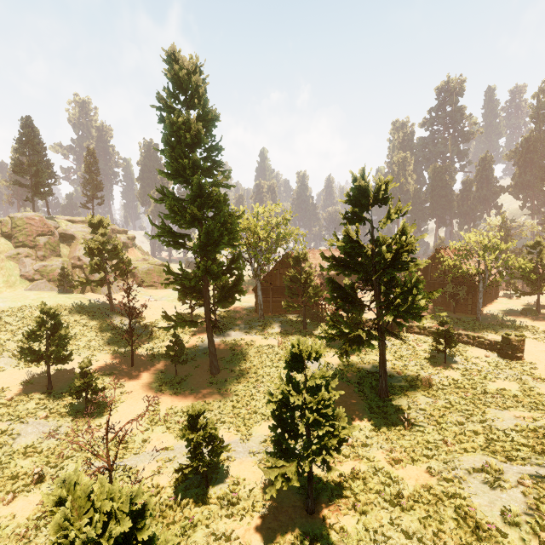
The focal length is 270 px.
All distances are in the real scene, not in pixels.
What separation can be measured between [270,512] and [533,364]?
22.1 metres

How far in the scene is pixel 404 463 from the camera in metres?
11.6

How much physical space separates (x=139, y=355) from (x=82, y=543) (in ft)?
83.4

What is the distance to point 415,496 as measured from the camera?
9.84m

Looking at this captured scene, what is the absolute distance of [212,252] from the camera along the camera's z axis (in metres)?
21.0

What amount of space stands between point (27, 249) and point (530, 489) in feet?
169

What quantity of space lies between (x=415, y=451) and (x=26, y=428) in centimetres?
2013

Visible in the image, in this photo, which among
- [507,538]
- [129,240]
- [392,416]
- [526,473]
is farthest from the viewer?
[129,240]

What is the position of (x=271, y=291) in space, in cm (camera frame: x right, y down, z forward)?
(-17, 257, 3653)

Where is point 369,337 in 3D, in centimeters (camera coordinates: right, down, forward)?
(548, 369, 1545)

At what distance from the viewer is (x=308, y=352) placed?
909 centimetres

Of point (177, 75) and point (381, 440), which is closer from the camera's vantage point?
point (381, 440)

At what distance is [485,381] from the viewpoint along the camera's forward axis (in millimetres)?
18672

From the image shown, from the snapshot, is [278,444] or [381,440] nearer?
[278,444]

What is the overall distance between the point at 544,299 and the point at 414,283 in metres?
43.6

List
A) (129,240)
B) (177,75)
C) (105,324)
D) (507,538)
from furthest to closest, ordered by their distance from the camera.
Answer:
(129,240)
(105,324)
(177,75)
(507,538)

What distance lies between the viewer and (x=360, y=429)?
14.8 meters

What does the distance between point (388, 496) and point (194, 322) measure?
16.1 metres

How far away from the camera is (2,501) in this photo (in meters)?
10.7

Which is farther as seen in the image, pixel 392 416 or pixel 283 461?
pixel 392 416

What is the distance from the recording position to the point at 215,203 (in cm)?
1933

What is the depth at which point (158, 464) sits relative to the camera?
1289 centimetres

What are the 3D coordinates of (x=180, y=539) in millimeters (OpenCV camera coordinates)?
(-3083, 8909, 9094)
